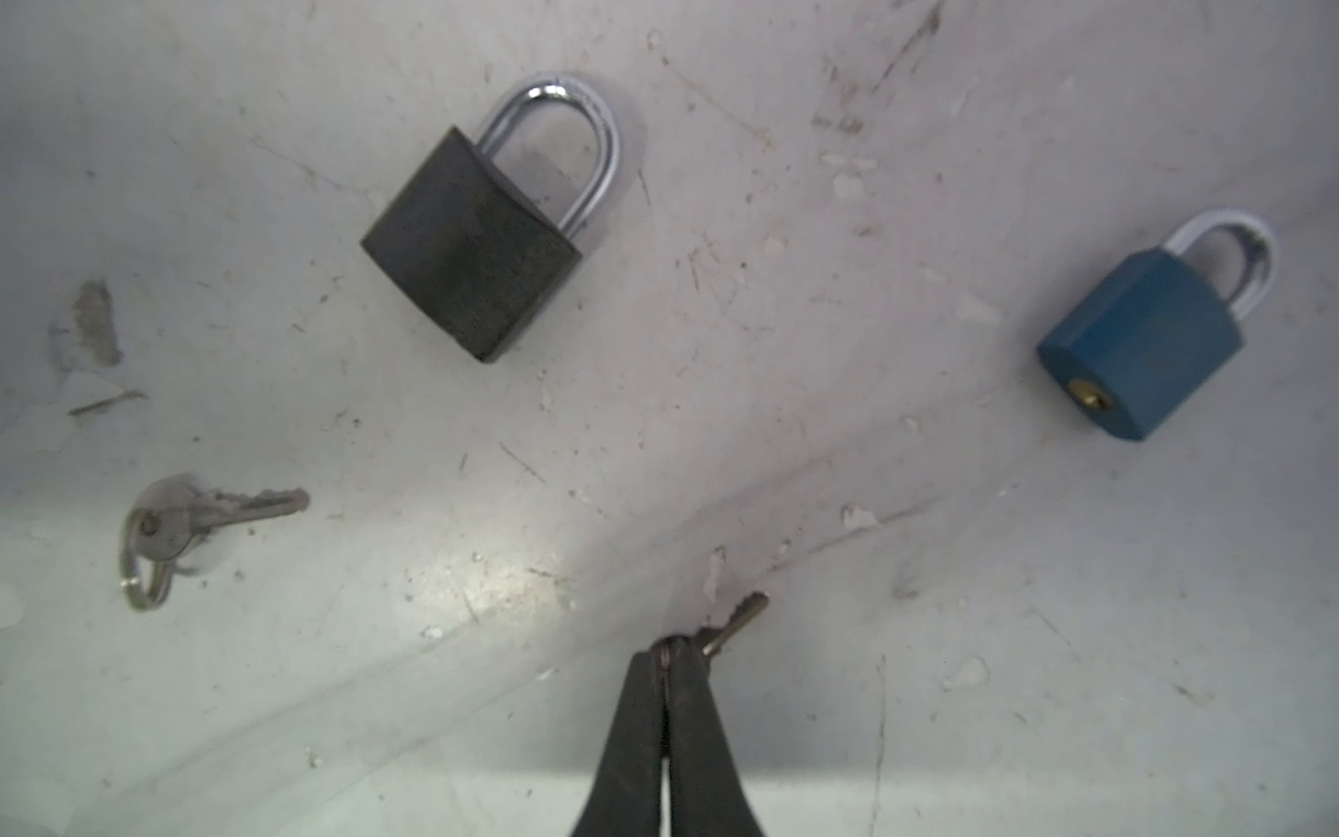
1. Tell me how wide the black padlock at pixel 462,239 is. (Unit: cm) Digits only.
3.2
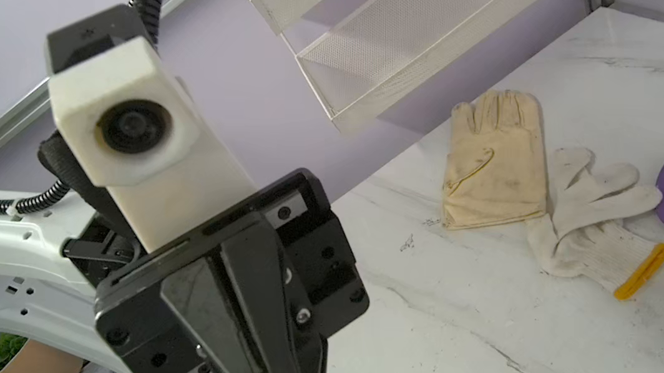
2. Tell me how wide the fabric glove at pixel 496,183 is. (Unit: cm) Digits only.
13.1
